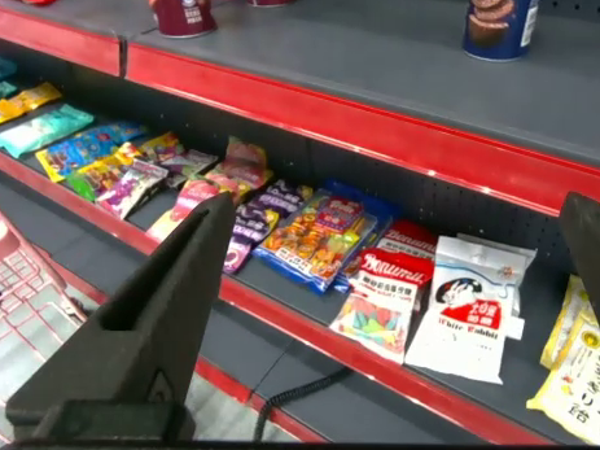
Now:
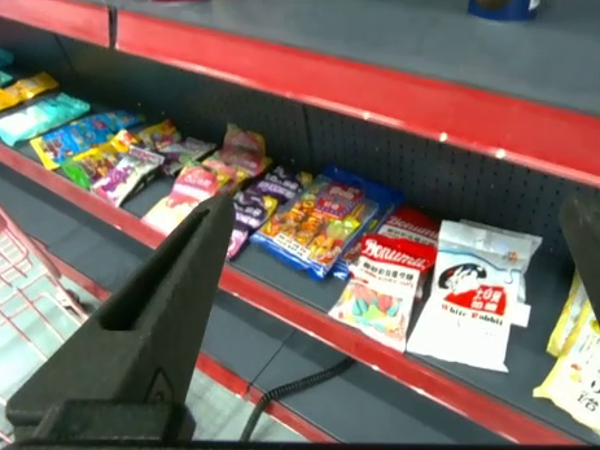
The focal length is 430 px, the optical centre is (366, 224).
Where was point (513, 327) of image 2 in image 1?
[508, 340]
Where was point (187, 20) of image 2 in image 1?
[195, 54]
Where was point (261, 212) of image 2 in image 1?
[263, 225]
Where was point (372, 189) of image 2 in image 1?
[371, 203]
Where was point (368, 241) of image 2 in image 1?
[368, 256]
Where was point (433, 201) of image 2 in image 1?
[431, 214]
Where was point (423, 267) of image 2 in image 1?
[420, 282]
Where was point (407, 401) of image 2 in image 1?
[404, 409]
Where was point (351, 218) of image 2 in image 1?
[351, 232]
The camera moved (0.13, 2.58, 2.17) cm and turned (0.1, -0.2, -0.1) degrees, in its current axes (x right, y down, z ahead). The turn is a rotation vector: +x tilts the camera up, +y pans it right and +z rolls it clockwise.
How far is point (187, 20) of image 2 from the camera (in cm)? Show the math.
Same point in image 1: (195, 54)
Lens distortion: small
With the camera's turn undone = (195, 54) rotated by (-0.1, 0.2, 0.1) degrees = (197, 55)
Shift in y = 55 - 20 = 35 px
Pixels from centre = 55 - 224 = -169 px
Depth = (focal length * move down - pixels from centre * move ahead) / shift = (430 * 2.58 - (-169) * 2.17) / 35 = (1109.4 - (-366.73)) / 35 = 1476.13 / 35 = 42.2 cm
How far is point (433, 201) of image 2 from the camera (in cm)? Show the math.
Same point in image 1: (431, 214)
Lens distortion: small
With the camera's turn undone = (431, 214) rotated by (-0.1, 0.2, 0.1) degrees = (433, 215)
Shift in y = 215 - 201 = 14 px
Pixels from centre = 215 - 224 = -9 px
Depth = (focal length * move down - pixels from centre * move ahead) / shift = (430 * 2.58 - (-9) * 2.17) / 14 = (1109.4 - (-19.53)) / 14 = 1128.93 / 14 = 80.6 cm
